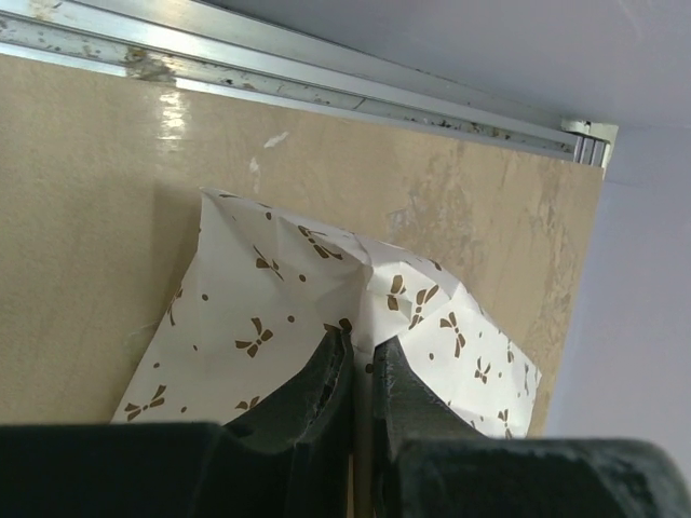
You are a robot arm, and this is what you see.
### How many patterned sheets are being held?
One

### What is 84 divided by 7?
12

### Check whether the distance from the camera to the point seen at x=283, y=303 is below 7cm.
No

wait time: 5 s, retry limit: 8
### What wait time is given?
5 s

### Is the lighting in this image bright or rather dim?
Rather dim

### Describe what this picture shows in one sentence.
A dark gripper is pinching a crumpled white sheet with a brown bow and dot pattern above a worn tan surface, next to a metal track and a pale wall.

